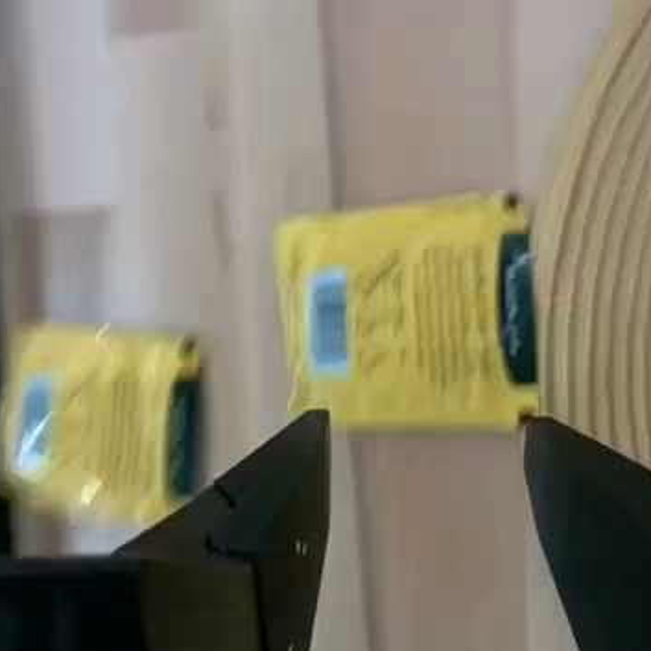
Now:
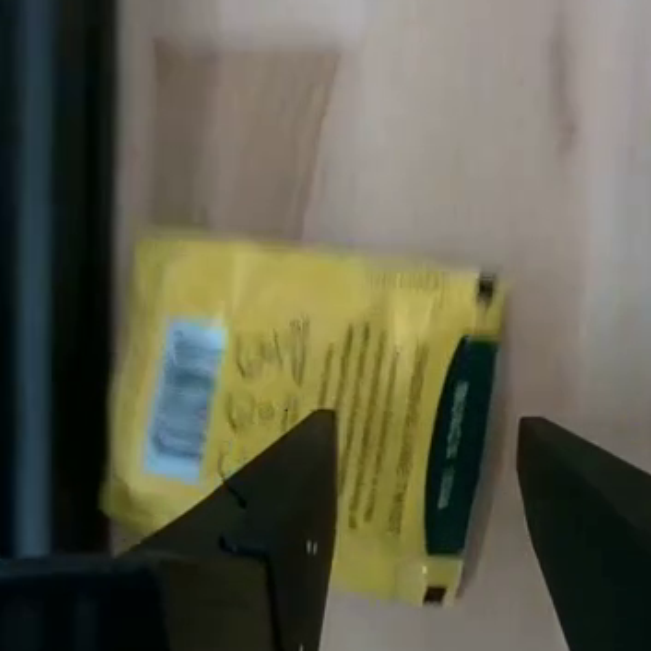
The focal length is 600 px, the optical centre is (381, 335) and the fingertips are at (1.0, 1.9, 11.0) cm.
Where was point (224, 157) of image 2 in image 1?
[54, 279]
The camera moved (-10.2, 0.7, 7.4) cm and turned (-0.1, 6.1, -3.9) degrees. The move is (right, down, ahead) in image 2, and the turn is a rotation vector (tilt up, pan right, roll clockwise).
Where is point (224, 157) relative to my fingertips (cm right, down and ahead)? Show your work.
Same point in image 1: (54, 279)
Lens distortion: small
Corrected for the turn = (54, 279) rotated by (0.1, -6.1, 3.9) degrees = (-29, 248)
Disparity in x = -29 - 224 = -253 px
Pixels from centre = -29 - 381 = -410 px
Depth = (focal length * move right - pixels from centre * move ahead) / disparity = (600 * (-10.2) - (-410) * 7.4) / (-253) = (-6120 - (-3034)) / (-253) = -3086 / (-253) = 12.2 cm
Right of the camera = (x - centre x) * depth / focal length = (224 - 381) * 12.2 / 600 = -3.2 cm
Down from the camera = (y - centre y) * depth / focal length = (157 - 335) * 12.2 / 600 = -3.6 cm
From the fingertips = (right, down, depth) - fingertips = (-3.2, -3.6, 12.2) - (1.0, 1.9, 11.0) = (-4.2, -5.5, 1.2) cm
Is that point where the fingertips would close? no
